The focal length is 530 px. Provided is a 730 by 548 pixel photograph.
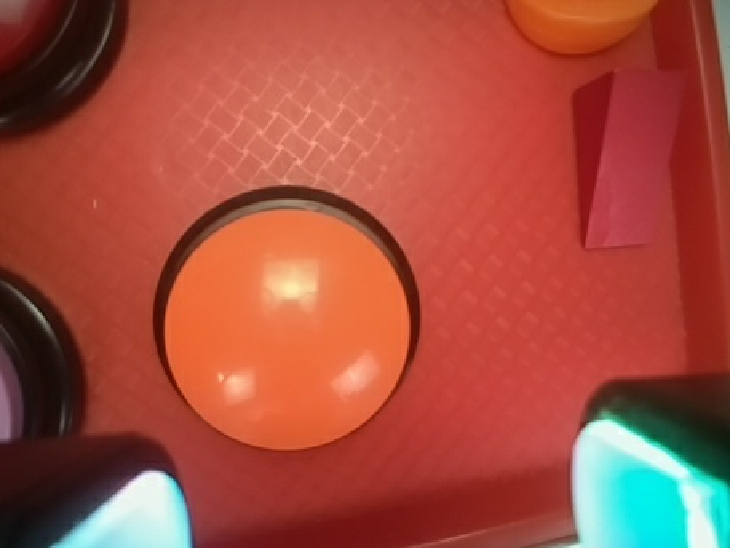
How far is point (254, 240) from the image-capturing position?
0.487 feet

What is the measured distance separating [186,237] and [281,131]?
1.90 inches

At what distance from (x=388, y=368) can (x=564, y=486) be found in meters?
0.097

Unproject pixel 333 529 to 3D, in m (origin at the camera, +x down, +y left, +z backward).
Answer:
(0.091, 0.012, -0.186)

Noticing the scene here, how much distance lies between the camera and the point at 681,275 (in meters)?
0.200

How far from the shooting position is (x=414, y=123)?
0.607 ft

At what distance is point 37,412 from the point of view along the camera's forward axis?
156mm

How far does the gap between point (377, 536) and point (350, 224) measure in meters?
0.112

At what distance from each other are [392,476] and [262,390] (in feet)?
0.225

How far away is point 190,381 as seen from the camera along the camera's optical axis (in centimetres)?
14.8

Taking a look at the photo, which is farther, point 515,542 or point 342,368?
point 515,542

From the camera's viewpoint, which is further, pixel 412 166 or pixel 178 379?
pixel 412 166

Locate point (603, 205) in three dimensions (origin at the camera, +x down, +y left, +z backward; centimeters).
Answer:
(-2.5, -8.6, -18.7)

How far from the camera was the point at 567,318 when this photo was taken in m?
0.195

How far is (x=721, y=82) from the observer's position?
18.2 centimetres

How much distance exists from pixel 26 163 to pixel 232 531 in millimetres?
142

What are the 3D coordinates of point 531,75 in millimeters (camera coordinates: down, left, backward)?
(-73, -61, -189)

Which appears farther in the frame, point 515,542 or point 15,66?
point 515,542

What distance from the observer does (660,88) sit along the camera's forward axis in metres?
0.175

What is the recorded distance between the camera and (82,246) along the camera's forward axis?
17.4cm

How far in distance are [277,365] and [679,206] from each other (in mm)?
162
